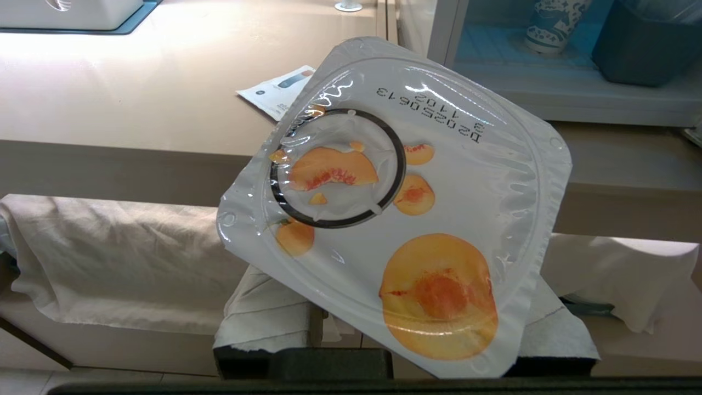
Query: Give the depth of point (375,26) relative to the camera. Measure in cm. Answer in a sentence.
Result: The estimated depth of point (375,26) from the camera is 67.1 centimetres.
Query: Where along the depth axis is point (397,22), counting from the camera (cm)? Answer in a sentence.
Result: The range from the camera to point (397,22) is 65.3 centimetres.
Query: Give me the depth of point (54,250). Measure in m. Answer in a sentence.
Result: From the viewpoint of this photo, point (54,250) is 0.754 metres away.
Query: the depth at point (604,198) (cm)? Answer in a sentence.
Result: The range from the camera to point (604,198) is 41.4 centimetres.
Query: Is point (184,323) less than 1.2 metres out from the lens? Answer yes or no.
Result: yes
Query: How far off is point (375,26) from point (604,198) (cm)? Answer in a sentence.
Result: Going straight from point (604,198) to point (375,26) covers 48.4 centimetres.
